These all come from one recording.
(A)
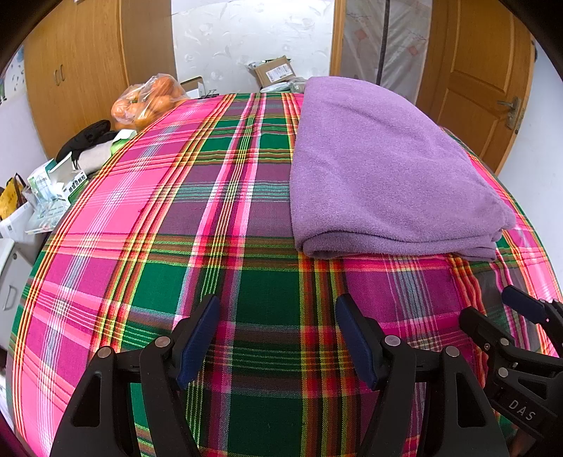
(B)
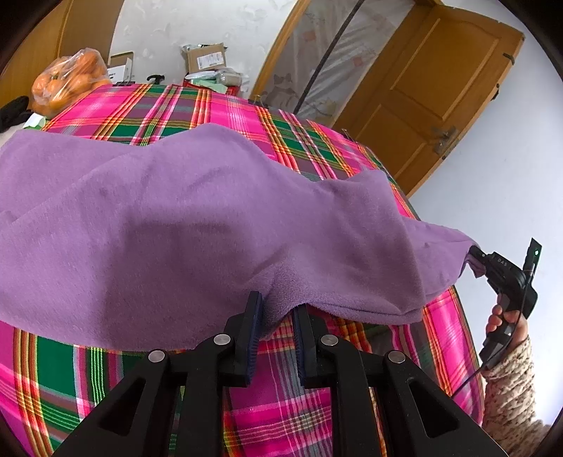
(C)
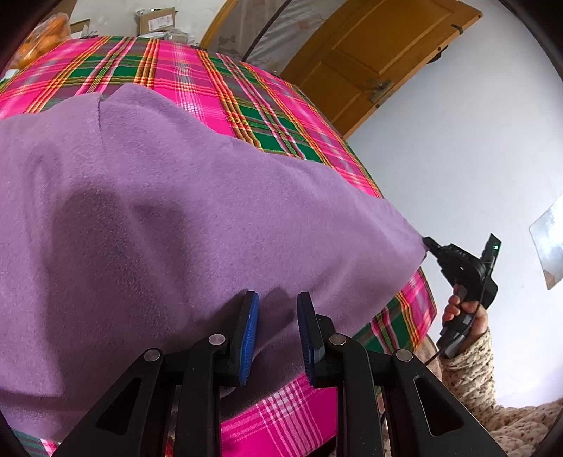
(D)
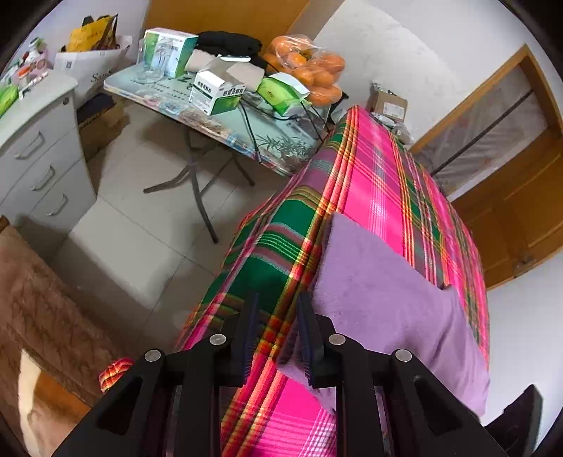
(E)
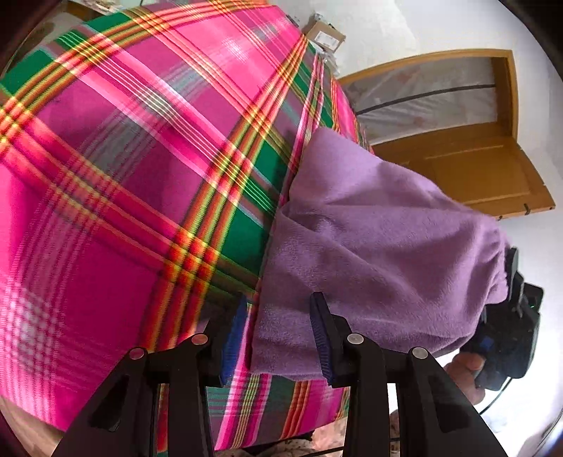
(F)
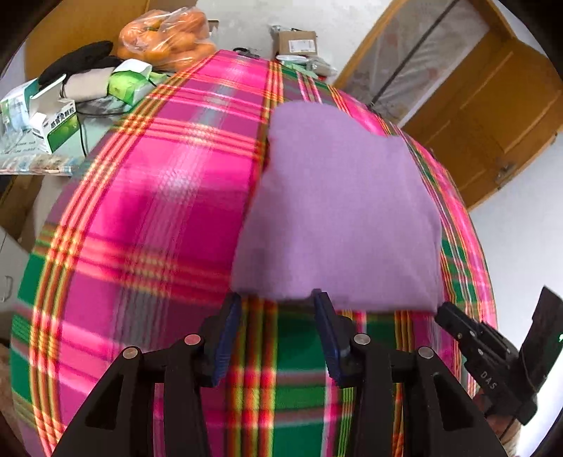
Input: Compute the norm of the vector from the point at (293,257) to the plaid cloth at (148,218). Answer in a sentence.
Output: The direct distance between the point at (293,257) and the plaid cloth at (148,218) works out to 10.2 centimetres.
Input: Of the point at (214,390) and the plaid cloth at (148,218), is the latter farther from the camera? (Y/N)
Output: Y.
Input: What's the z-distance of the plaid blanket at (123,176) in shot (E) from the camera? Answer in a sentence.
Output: The plaid blanket at (123,176) in shot (E) lies at roughly 8.4 centimetres from the camera.
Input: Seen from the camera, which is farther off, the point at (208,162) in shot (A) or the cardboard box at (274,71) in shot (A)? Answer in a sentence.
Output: Looking at the point at (208,162) in shot (A) and the cardboard box at (274,71) in shot (A), the one further back is the cardboard box at (274,71) in shot (A).
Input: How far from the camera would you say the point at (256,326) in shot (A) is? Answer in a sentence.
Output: The distance from the camera to the point at (256,326) in shot (A) comes out to 11.7 centimetres.
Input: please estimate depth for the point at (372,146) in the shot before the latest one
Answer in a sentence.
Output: The point at (372,146) in the shot before the latest one lies at roughly 182.3 centimetres from the camera.
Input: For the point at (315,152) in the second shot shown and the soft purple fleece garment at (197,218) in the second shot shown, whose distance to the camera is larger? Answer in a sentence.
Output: Out of the point at (315,152) in the second shot shown and the soft purple fleece garment at (197,218) in the second shot shown, the one further from the camera is the point at (315,152) in the second shot shown.
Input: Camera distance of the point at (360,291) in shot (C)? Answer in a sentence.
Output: The estimated depth of the point at (360,291) in shot (C) from the camera is 17.6 centimetres.
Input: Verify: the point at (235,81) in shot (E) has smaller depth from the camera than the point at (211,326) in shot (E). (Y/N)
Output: N.
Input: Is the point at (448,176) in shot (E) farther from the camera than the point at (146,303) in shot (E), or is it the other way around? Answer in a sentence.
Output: For the point at (448,176) in shot (E) versus the point at (146,303) in shot (E), the deeper object is the point at (448,176) in shot (E).
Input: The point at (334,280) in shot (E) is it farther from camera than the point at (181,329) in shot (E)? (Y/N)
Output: Y.
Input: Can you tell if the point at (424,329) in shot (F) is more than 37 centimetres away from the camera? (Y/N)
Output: N.
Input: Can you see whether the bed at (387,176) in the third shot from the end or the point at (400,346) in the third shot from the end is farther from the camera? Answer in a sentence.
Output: Out of the bed at (387,176) in the third shot from the end and the point at (400,346) in the third shot from the end, the one further from the camera is the bed at (387,176) in the third shot from the end.
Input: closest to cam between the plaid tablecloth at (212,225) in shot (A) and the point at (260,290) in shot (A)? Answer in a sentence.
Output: From the camera's viewpoint, the closer of the plaid tablecloth at (212,225) in shot (A) and the point at (260,290) in shot (A) is the point at (260,290) in shot (A).
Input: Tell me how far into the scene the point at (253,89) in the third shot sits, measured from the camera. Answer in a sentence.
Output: From the lens, the point at (253,89) in the third shot is about 34.8 centimetres away.
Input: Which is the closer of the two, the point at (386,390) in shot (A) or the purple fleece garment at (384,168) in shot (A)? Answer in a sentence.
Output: From the camera's viewpoint, the closer of the point at (386,390) in shot (A) and the purple fleece garment at (384,168) in shot (A) is the point at (386,390) in shot (A).
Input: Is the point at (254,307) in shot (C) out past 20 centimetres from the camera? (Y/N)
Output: N.
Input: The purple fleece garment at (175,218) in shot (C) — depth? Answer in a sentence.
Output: The estimated depth of the purple fleece garment at (175,218) in shot (C) from the camera is 10.1 centimetres.
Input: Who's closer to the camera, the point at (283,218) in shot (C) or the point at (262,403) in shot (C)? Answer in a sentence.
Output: Measured from the camera, the closer of the point at (283,218) in shot (C) and the point at (262,403) in shot (C) is the point at (262,403) in shot (C).
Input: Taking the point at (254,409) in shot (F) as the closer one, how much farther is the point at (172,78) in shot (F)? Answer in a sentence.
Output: The front-to-back separation from the point at (254,409) in shot (F) back to the point at (172,78) in shot (F) is 10.8 centimetres.
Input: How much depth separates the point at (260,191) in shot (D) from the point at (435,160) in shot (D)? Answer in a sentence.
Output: Behind the point at (260,191) in shot (D), at a greater camera distance, sits the point at (435,160) in shot (D), by 29.6 centimetres.
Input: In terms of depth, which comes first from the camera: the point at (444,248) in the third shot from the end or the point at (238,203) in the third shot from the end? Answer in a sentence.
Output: Of the two, the point at (444,248) in the third shot from the end and the point at (238,203) in the third shot from the end, the one nearest the camera is the point at (444,248) in the third shot from the end.
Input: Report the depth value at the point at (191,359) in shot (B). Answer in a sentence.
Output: Judging by eye, the point at (191,359) in shot (B) is 7.0 centimetres from the camera.
